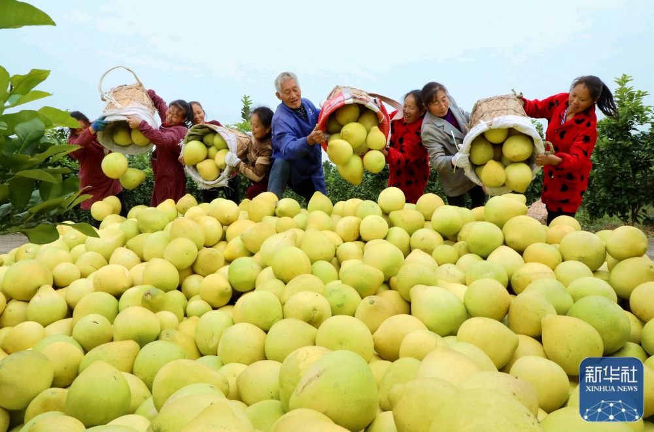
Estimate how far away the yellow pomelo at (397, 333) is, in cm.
173.2
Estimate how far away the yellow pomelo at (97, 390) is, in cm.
136.3
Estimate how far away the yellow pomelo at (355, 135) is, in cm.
315.2
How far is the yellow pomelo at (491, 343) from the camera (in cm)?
156.7
